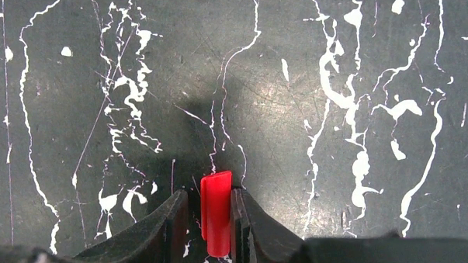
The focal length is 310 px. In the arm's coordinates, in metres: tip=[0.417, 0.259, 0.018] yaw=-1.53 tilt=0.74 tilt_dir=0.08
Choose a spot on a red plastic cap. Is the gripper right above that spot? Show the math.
Red plastic cap: pixel (216, 212)
Going straight down, the gripper lands at: (209, 194)
Gap right in the image ≈ 0.004 m
Gap up in the image ≈ -0.008 m
Image right, in the arm's axes = (cos(yaw), sin(yaw)) = (cos(-1.53), sin(-1.53)) = (0.041, -0.999)
Image up, in the arm's axes = (-sin(yaw), cos(yaw)) = (0.999, 0.041)
Move = gap right · image right + gap up · image up = 0.004 · (0.041, -0.999) + (-0.008) · (0.999, 0.041) = (-0.008, -0.004) m
New position = tip + move = (0.417, 0.259) + (-0.008, -0.004) = (0.409, 0.255) m
Distance to move = √((-0.008)² + (-0.004)²) = 0.009 m
Lined up (within 0.02 m)? 0.009 < 0.02, so yes
